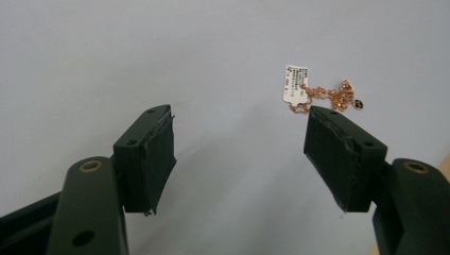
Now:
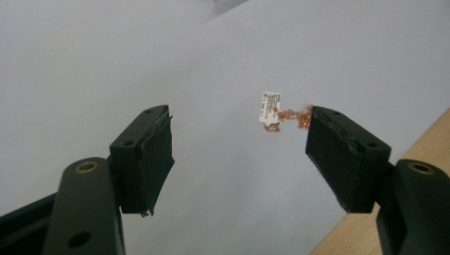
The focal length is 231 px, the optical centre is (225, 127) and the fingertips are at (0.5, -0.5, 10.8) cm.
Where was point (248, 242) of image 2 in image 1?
out of view
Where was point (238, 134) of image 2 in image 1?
[257, 116]
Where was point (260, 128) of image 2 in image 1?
[285, 108]
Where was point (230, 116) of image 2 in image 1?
[247, 93]
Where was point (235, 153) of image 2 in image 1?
[254, 140]
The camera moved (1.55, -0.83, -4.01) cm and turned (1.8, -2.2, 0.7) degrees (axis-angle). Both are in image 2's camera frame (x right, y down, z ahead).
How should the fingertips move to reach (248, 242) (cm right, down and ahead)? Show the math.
Match in image 1: out of view, so can't triangulate
Depth by eye ≈ 15.4 cm
Right of the camera = (x − centre x) × depth / focal length = (248 − 225) × 15.4 / 231 = 1.5 cm
Down from the camera = (y − centre y) × depth / focal length = (242 − 127) × 15.4 / 231 = 7.7 cm
Offset = (right, down, depth) − fingertips = (1.5, 7.7, 15.4) − (0.5, -0.5, 10.8) = (1.0, 8.2, 4.6) cm
Between the fingers? no
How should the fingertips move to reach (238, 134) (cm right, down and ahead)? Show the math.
Match in image 1: (257, 116)
Lens distortion: small
Without the rotation = (257, 116) rotated by (-1.8, 2.2, -0.7) degrees = (266, 123)
Parallax in x = 266 − 238 = 28 px
Pixels from centre = 266 − 225 = 41 px
Depth = (focal length × move right − pixels from centre × move ahead) / parallax = (231 × 1.55 − 41 × (-4.01)) / 28 = (358.05 − (-164.41)) / 28 = 522.46 / 28 = 18.7 cm
Right of the camera = (x − centre x) × depth / focal length = (238 − 225) × 18.7 / 231 = 1.1 cm
Down from the camera = (y − centre y) × depth / focal length = (134 − 127) × 18.7 / 231 = 0.6 cm
Offset = (right, down, depth) − fingertips = (1.1, 0.6, 18.7) − (0.5, -0.5, 10.8) = (0.6, 1.1, 7.9) cm
Between the fingers? no
